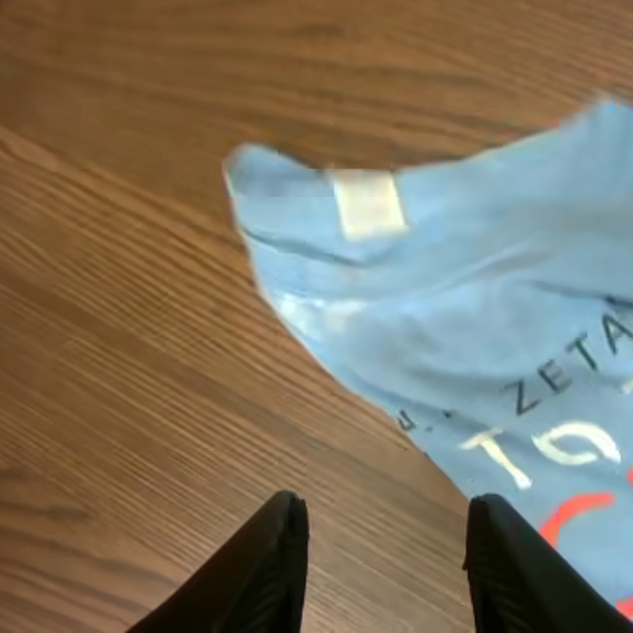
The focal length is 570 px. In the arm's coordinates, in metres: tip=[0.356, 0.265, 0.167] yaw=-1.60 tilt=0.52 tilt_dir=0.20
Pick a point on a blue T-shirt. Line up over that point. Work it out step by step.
Blue T-shirt: pixel (531, 298)
Where the gripper would land: (431, 422)
Offset right in the image: about 0.041 m
Offset up in the image: about 0.051 m
Image right, in the arm's axes = (cos(yaw), sin(yaw)) = (cos(-1.60), sin(-1.60)) = (-0.029, -1.000)
Image up, in the arm's axes = (-sin(yaw), cos(yaw)) = (1.000, -0.029)
Move = offset right * image right + offset up * image up = 0.041 * (-0.029, -1.000) + 0.051 * (1.000, -0.029) = (0.050, -0.042) m
Goal = tip + move = (0.356, 0.265) + (0.050, -0.042) = (0.406, 0.223) m
Distance to move = sqrt(0.050^2 + (-0.042)^2) = 0.065 m
Already lined up (within 0.02 m)? 0.065 >= 0.02, so no
